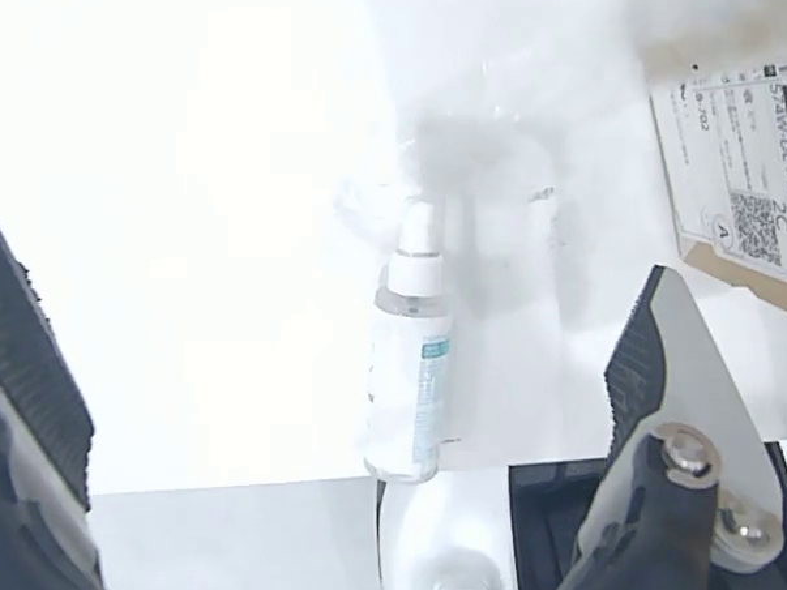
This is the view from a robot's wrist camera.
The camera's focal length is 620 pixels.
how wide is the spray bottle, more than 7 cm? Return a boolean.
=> false
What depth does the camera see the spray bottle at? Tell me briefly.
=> Roughly 29.5 cm.
